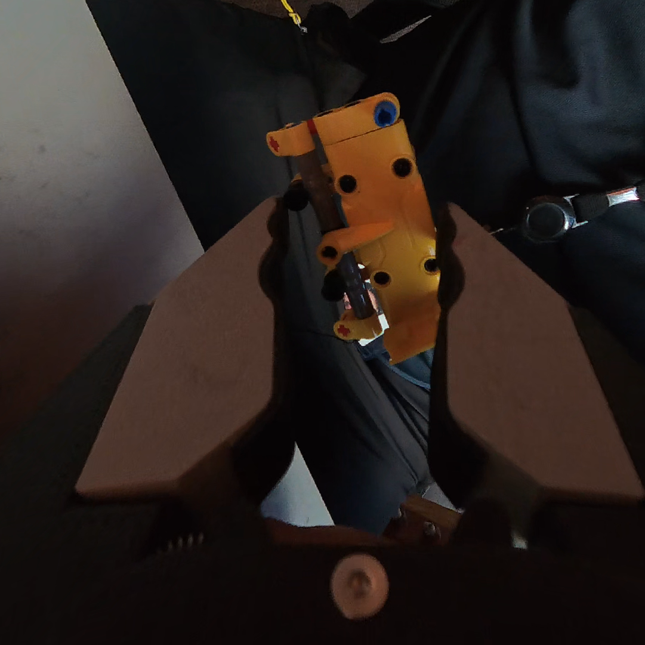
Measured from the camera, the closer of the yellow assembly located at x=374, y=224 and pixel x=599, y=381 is pixel x=599, y=381.
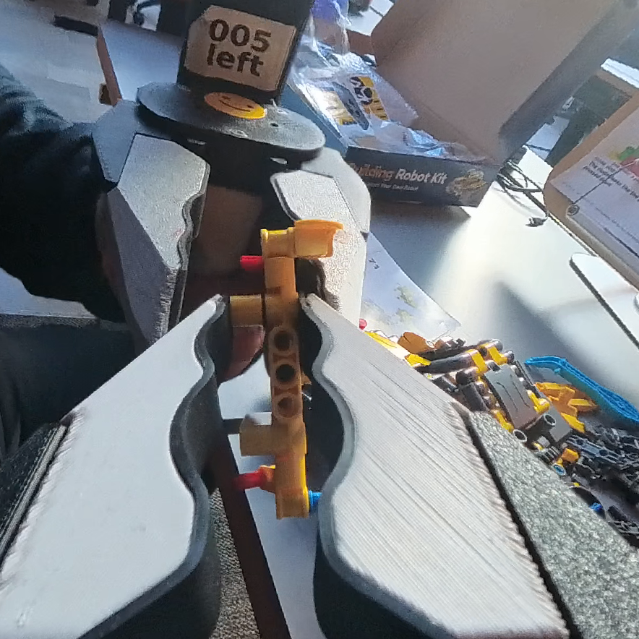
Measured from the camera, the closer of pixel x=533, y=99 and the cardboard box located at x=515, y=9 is pixel x=533, y=99.
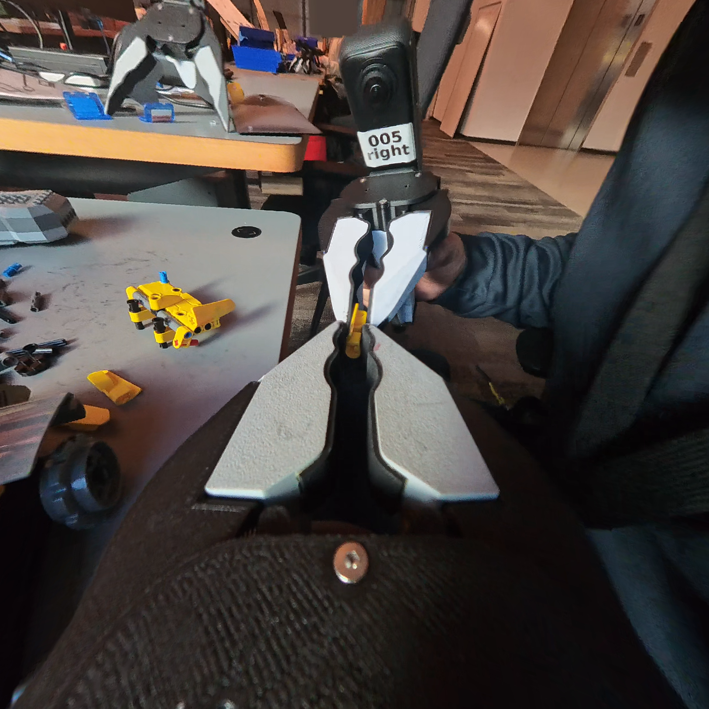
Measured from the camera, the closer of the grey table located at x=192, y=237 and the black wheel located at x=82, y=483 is the black wheel.
